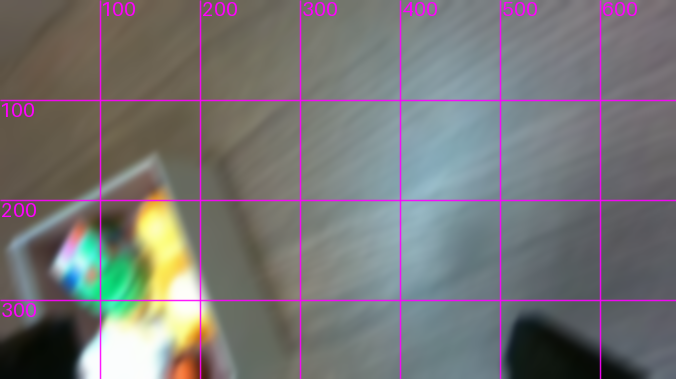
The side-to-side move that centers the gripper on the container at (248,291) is 3.4 centimetres to the left.
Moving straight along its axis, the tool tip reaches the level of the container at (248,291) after 24.3 centimetres.
